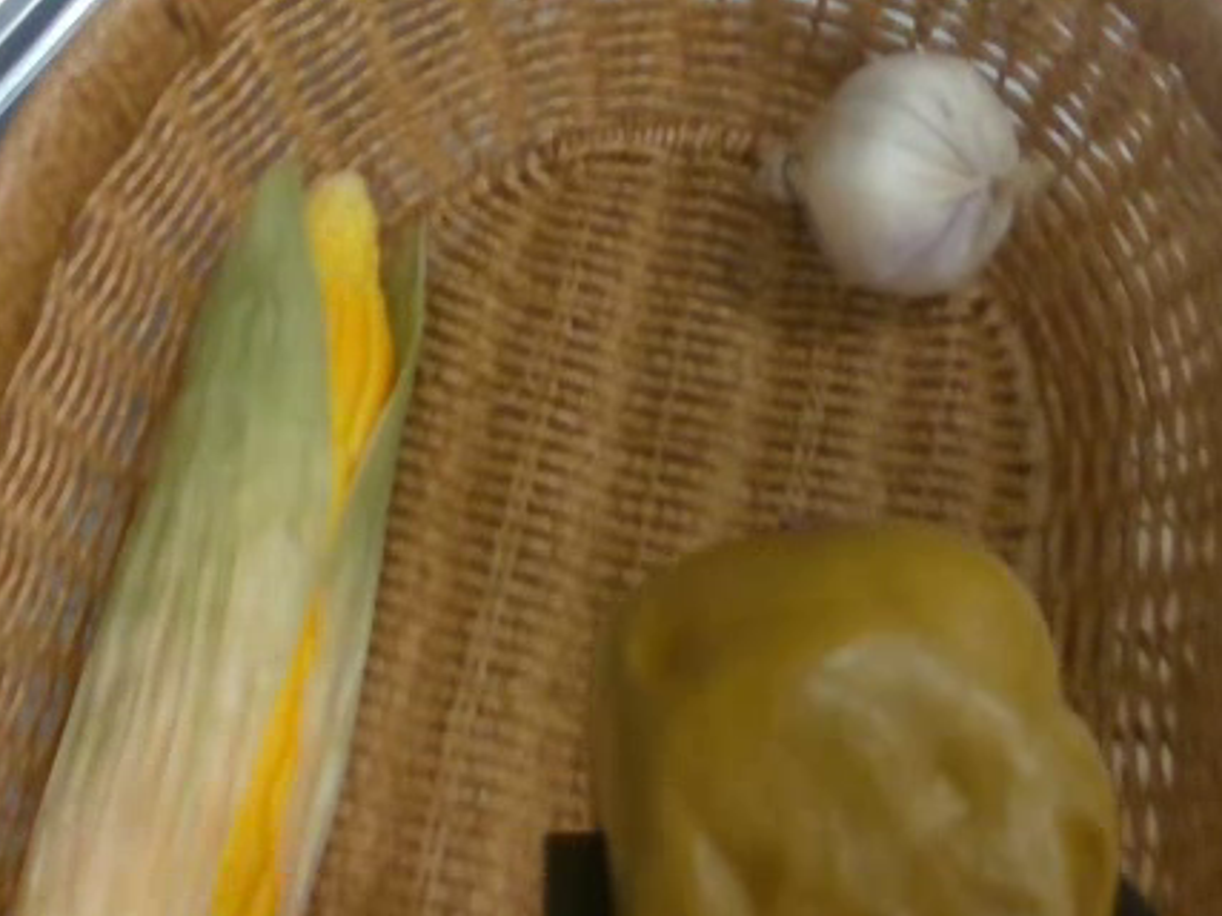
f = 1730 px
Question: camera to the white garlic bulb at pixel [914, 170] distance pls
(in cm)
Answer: 34.0 cm

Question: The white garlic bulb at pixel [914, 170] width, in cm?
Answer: 4.5 cm

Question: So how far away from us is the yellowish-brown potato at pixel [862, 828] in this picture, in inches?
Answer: 5.6 in

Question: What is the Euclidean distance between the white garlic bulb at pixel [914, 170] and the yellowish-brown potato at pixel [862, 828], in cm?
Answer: 22.8 cm

